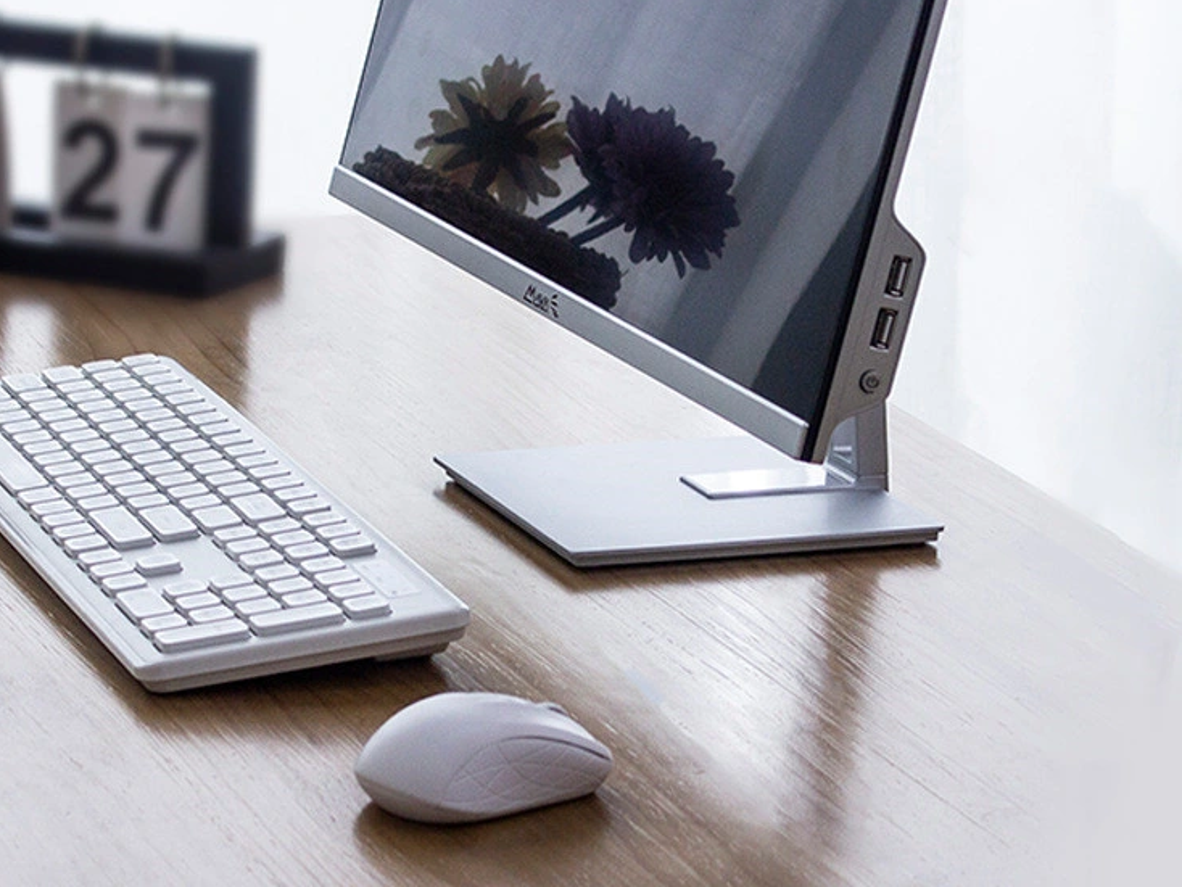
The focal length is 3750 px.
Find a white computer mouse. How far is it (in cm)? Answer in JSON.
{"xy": [477, 759], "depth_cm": 147.0}
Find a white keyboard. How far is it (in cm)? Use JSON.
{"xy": [177, 525], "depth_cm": 167.6}
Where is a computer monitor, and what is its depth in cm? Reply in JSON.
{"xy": [686, 29], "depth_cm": 172.8}
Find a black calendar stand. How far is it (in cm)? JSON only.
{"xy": [34, 221], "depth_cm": 215.5}
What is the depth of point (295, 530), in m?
1.68
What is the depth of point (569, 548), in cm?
172.3
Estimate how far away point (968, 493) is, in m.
1.85
